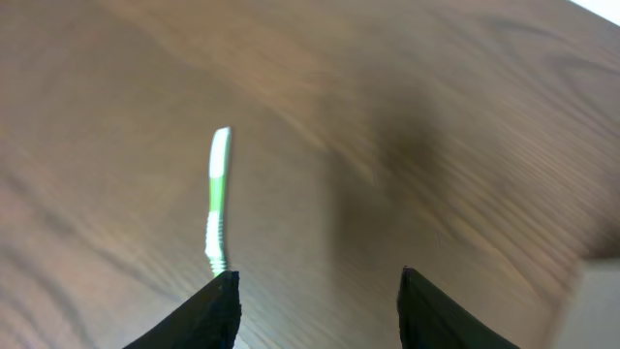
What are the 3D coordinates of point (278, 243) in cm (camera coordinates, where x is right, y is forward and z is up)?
(-3.0, 27.3, -5.9)

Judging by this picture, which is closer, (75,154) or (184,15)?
(75,154)

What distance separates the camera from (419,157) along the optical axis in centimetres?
30.5

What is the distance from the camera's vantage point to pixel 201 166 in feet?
0.951

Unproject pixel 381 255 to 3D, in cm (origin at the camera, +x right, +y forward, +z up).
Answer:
(5.9, 27.5, -7.0)

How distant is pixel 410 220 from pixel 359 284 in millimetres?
73

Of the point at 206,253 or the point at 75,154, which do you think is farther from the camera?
the point at 75,154

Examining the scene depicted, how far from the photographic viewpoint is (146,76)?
315 millimetres

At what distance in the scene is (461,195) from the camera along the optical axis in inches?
11.64

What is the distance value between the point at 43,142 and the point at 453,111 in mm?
398

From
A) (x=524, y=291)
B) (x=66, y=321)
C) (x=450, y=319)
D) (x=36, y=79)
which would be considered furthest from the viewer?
(x=36, y=79)

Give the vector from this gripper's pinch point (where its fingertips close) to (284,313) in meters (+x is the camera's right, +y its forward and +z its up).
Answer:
(-0.023, 0.161, -0.079)

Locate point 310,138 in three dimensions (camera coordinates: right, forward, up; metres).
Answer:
(-0.003, 0.305, 0.036)

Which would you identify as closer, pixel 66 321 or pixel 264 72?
pixel 66 321

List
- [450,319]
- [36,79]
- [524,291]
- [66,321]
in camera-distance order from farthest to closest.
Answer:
[36,79]
[524,291]
[66,321]
[450,319]

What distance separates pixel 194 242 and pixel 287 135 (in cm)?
12.8

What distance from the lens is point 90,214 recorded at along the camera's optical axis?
27.1cm

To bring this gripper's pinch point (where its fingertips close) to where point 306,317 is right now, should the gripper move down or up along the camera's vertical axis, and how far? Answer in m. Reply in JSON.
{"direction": "down", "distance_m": 0.082}

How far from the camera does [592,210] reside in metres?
0.299

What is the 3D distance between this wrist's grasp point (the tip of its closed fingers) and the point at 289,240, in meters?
0.181

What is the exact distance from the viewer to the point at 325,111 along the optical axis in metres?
0.314

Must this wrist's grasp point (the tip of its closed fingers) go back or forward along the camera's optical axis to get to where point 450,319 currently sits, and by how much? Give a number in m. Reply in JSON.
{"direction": "back", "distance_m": 0.029}

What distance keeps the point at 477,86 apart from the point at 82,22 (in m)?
0.424

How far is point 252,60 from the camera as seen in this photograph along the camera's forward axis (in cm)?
32.7

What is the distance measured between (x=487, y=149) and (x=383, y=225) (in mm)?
135

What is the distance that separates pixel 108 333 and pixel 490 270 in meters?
0.322

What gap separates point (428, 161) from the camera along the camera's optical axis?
0.998 ft
